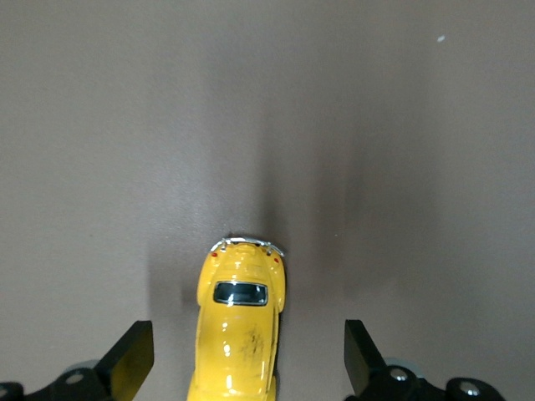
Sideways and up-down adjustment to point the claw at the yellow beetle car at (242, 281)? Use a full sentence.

You point straight at the yellow beetle car after moving 0.2 cm left and 2.7 cm up.

